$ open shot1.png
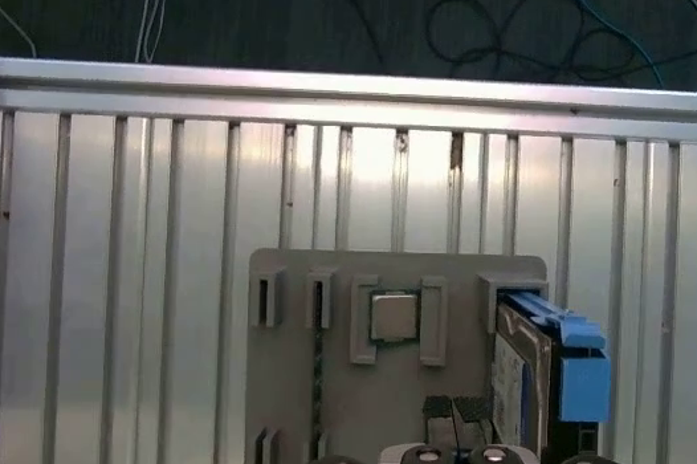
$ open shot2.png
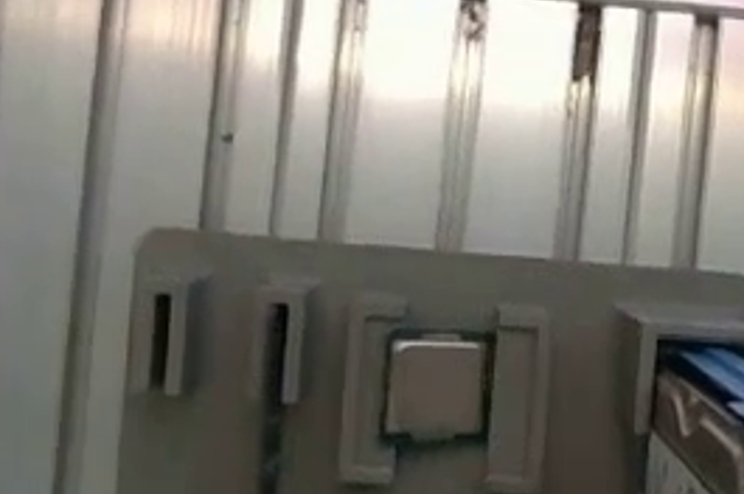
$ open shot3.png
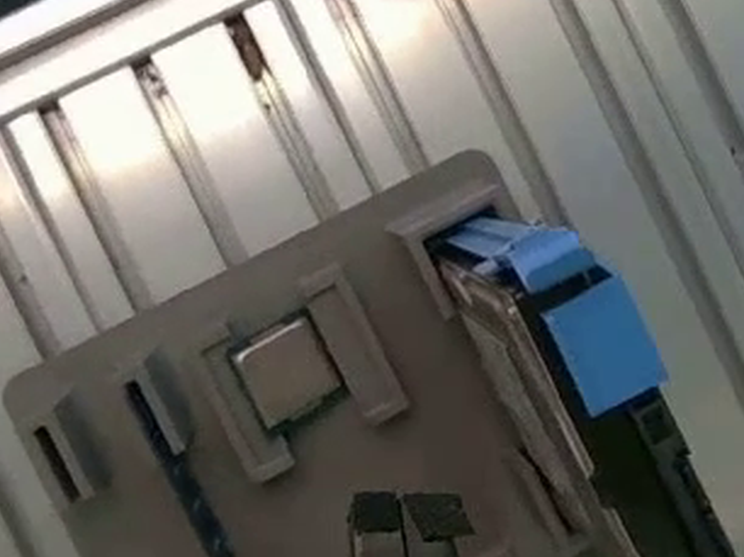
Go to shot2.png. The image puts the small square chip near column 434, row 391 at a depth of 0.357 m.
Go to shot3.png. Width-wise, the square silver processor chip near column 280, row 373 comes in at 0.033 m.
